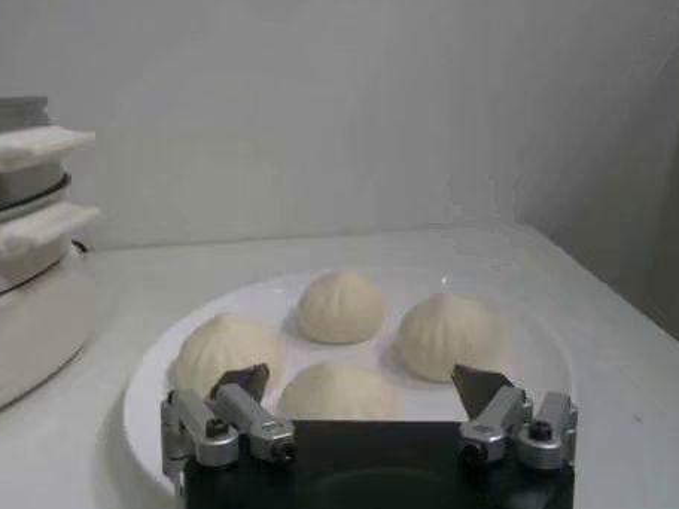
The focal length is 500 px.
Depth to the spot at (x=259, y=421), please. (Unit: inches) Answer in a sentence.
The spot at (x=259, y=421) is at a depth of 6.1 in.
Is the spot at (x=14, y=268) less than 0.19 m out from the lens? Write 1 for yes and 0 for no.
0
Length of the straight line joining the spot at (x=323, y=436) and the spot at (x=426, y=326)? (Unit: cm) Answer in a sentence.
The real-world distance between the spot at (x=323, y=436) and the spot at (x=426, y=326) is approximately 21.8 cm.
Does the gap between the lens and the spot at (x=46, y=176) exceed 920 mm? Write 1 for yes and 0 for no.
0
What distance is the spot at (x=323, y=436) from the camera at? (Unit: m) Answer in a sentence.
From where the picture was taken, the spot at (x=323, y=436) is about 0.158 m away.
